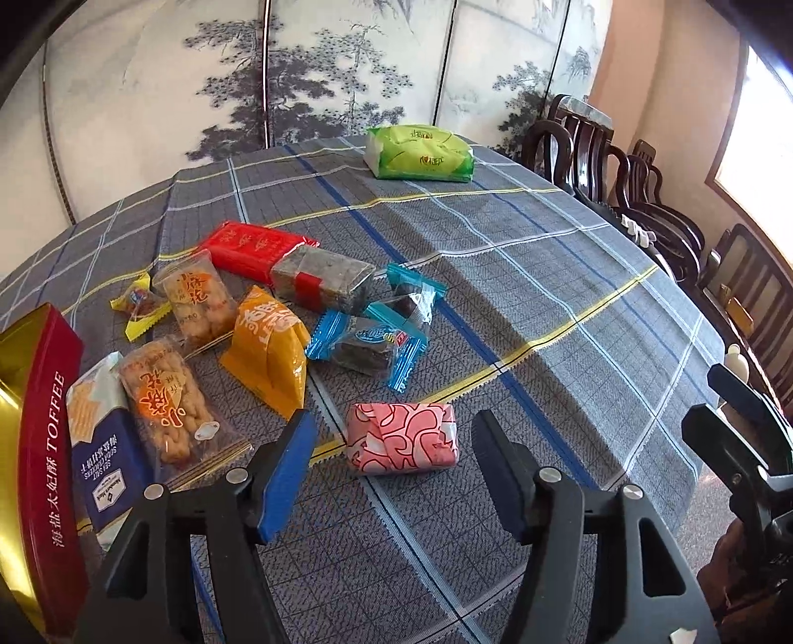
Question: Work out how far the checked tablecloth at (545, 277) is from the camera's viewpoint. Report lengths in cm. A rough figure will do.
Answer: Approximately 26 cm.

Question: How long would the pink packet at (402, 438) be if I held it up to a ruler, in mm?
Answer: Estimated 50 mm.

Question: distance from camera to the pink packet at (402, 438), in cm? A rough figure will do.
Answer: I'd estimate 13 cm.

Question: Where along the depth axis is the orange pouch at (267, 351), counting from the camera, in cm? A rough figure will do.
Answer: I'd say 15 cm.

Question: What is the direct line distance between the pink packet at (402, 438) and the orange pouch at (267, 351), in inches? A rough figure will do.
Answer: Roughly 3 in in a straight line.

